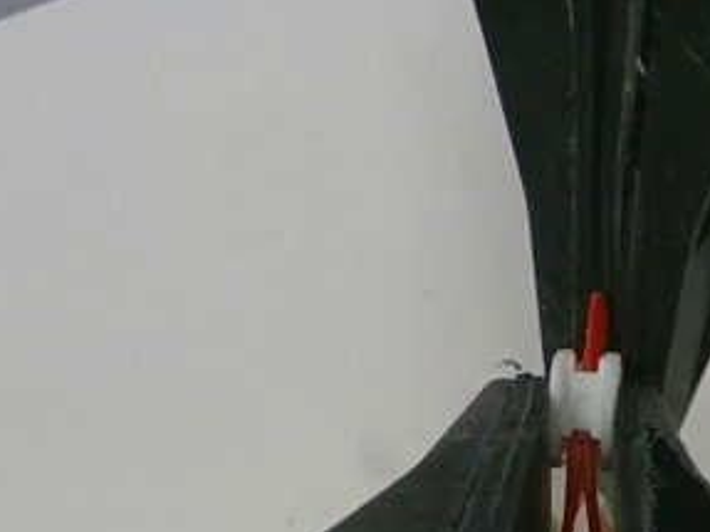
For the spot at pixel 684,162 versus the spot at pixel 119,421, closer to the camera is the spot at pixel 684,162.
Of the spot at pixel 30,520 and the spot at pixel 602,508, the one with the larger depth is the spot at pixel 30,520.
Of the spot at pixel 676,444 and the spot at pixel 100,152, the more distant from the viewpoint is the spot at pixel 100,152.
